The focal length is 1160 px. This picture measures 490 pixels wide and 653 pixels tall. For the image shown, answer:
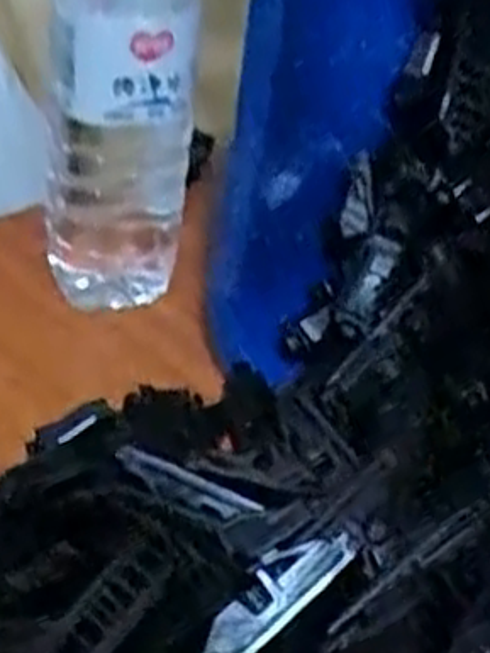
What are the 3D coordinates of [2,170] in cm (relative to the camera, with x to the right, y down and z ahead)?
(-18.0, -11.6, 87.1)

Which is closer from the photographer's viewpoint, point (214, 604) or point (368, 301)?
point (214, 604)

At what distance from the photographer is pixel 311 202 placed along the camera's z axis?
1.741 ft

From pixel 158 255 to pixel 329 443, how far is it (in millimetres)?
179

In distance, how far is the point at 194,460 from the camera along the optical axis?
48.6 centimetres

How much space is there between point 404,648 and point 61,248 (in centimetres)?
30.3

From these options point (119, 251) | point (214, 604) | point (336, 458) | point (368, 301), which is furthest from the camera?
point (119, 251)

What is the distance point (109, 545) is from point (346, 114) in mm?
218

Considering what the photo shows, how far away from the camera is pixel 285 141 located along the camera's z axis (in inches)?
19.88

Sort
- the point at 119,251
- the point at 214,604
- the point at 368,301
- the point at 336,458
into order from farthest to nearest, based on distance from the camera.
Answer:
the point at 119,251 > the point at 368,301 > the point at 336,458 > the point at 214,604

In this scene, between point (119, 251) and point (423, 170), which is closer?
point (423, 170)

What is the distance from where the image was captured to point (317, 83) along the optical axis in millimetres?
501

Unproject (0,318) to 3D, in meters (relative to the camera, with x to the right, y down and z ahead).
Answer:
(-0.123, -0.005, 0.583)

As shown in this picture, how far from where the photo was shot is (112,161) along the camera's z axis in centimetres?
56.7

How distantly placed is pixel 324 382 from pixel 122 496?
0.324 ft

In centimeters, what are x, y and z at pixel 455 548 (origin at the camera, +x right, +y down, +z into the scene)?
(6.7, 7.1, 37.6)

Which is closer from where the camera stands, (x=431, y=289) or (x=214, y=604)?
(x=214, y=604)

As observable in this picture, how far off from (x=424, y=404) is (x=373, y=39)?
16.6cm

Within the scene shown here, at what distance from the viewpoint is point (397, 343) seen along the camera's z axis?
48.2 cm

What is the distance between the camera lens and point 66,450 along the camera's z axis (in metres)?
0.478

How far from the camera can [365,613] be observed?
1.208ft

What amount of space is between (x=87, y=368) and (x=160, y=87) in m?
0.132

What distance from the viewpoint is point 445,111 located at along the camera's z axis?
53.7 cm
